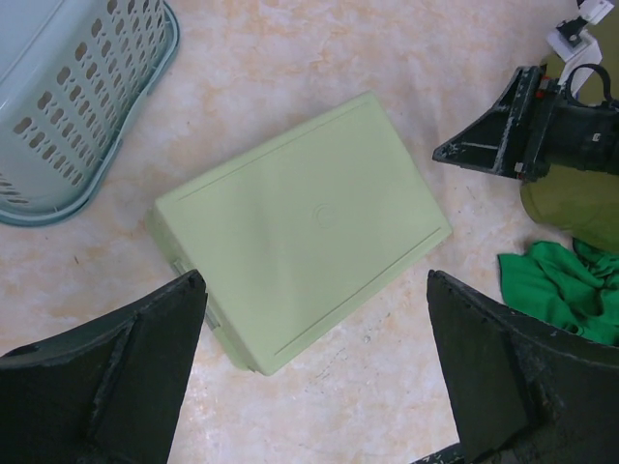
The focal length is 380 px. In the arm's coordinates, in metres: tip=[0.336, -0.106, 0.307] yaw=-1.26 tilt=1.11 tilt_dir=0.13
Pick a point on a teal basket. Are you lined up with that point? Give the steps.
Teal basket: pixel (82, 65)
Going straight down, the gripper lands at: (242, 298)
Offset right in the picture ≈ -0.131 m
Offset up in the picture ≈ 0.162 m
Picture right, in the arm's axes = (cos(yaw), sin(yaw)) = (cos(-1.26), sin(-1.26)) = (0.306, -0.952)
Picture up, in the arm's axes = (-sin(yaw), cos(yaw)) = (0.952, 0.306)
Move = offset right × picture right + offset up × picture up = -0.131 × (0.306, -0.952) + 0.162 × (0.952, 0.306) = (0.114, 0.174) m
Goal = tip + move = (0.336, -0.106) + (0.114, 0.174) = (0.450, 0.068) m
Length of the move = √(0.114² + 0.174²) = 0.208 m
Lined up (within 0.02 m)? 0.208 ≥ 0.02, so no
